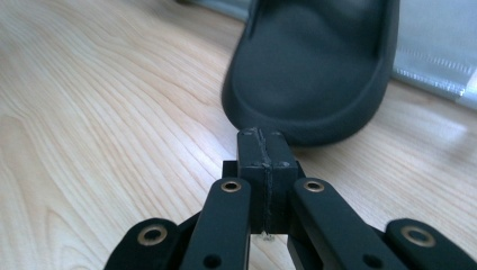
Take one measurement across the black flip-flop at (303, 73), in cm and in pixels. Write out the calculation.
Physical size ≈ 8.4 cm
Edge pixels: (227, 73), (389, 73)
Size in the image = 389 - 227 = 162 px
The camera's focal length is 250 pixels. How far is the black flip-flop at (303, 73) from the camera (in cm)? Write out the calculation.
Distance from the camera = focal length × physical size / size in the image = 250 × 8.4 / 162 = 13.0 cm
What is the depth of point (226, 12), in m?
0.249
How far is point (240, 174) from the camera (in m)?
0.077
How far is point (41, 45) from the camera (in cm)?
28.2
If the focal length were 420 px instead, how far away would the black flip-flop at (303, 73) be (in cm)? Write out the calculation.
Distance from the camera = focal length × physical size / size in the image = 420 × 8.4 / 162 = 21.8 cm
